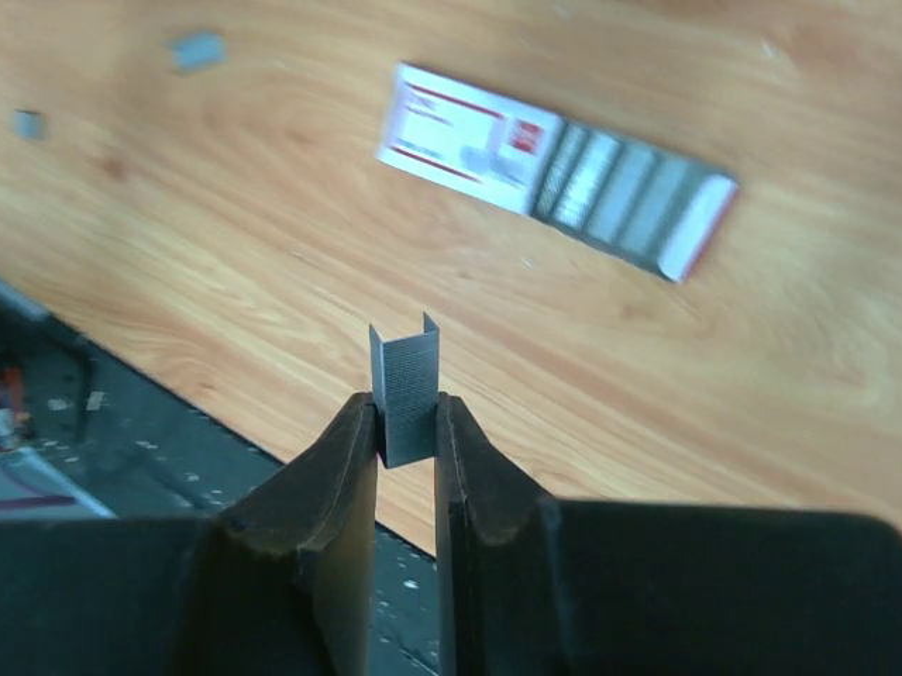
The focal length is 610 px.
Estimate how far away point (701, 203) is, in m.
0.203
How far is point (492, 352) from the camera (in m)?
0.266
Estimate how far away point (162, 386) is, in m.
0.371
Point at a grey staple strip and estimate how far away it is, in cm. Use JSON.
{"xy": [406, 355], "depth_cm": 12.3}
